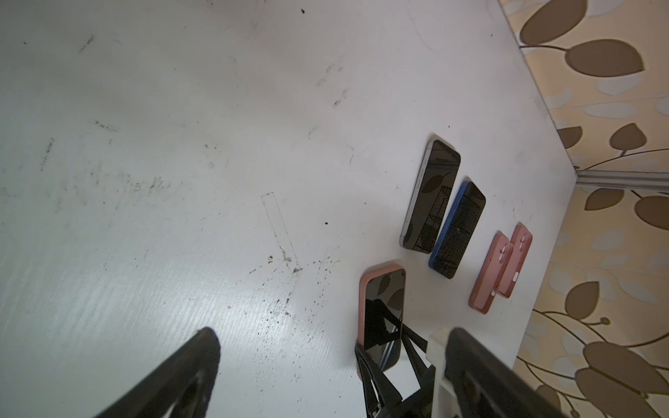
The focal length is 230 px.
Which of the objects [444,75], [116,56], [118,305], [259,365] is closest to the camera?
[116,56]

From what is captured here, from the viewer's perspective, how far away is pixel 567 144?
0.618 m

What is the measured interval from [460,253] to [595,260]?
0.574 m

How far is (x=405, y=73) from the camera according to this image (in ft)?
0.922

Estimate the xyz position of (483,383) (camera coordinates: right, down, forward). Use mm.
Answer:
(46, 50, 72)

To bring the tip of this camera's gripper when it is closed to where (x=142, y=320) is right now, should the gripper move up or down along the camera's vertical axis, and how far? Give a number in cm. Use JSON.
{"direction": "down", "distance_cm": 3.1}

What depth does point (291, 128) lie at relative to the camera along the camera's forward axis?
0.722 feet

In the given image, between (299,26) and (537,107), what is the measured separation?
52.7 centimetres

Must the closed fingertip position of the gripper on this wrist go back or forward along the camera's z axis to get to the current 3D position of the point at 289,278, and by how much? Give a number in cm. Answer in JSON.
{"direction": "forward", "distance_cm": 14.9}

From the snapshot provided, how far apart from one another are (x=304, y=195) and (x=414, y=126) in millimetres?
174

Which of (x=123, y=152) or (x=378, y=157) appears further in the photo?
(x=378, y=157)

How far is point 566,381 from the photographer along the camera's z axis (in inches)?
24.15

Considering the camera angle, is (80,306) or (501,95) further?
(501,95)

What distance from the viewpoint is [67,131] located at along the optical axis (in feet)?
0.480

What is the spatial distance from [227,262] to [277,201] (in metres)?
0.068

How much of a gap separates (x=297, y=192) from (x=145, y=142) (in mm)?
122

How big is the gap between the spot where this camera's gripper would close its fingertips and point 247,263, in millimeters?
148

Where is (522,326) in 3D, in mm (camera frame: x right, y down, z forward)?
(517, 301, 636)

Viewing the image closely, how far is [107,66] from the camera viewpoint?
5.94 inches

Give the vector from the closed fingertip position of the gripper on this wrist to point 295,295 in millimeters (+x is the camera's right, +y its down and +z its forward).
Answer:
(-41, 36, 157)

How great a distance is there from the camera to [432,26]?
0.958 feet

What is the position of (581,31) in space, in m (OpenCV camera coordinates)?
(0.403, -0.271, 0.379)

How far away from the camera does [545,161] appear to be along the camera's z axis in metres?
0.543

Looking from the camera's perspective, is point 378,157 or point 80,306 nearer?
point 80,306

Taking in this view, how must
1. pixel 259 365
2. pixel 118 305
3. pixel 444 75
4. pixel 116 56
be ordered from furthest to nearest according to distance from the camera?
1. pixel 444 75
2. pixel 259 365
3. pixel 118 305
4. pixel 116 56

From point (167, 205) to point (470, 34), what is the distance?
42.7 centimetres

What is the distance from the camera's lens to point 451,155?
0.336 m
